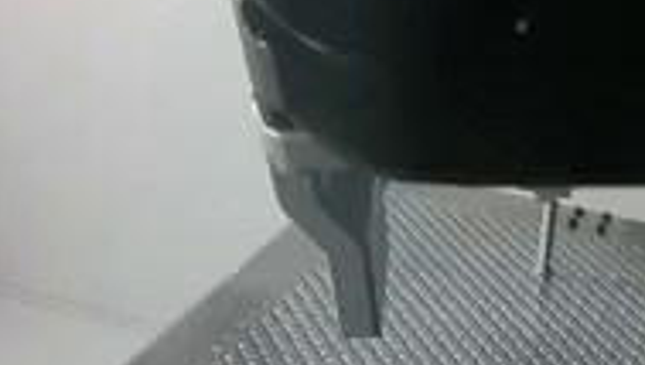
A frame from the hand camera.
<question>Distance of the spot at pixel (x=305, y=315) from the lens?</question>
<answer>0.867 m.</answer>
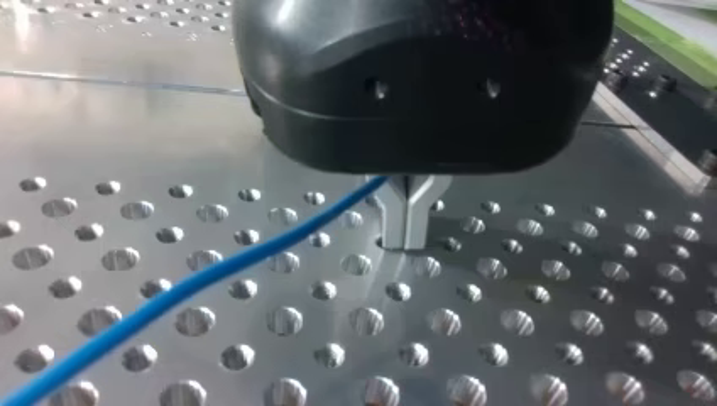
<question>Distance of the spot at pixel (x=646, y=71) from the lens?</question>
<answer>0.317 m.</answer>
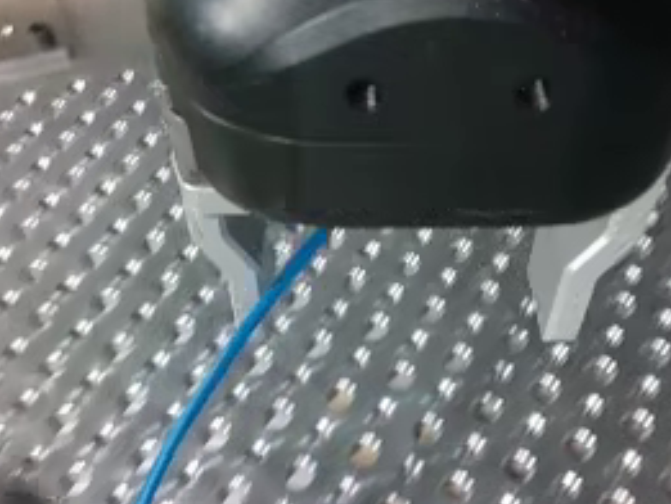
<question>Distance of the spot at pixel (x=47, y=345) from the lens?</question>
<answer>0.248 m.</answer>
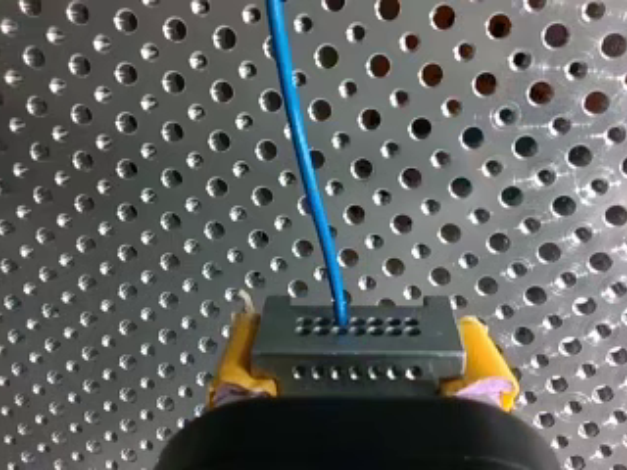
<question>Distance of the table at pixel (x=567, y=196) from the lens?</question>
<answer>0.228 m.</answer>
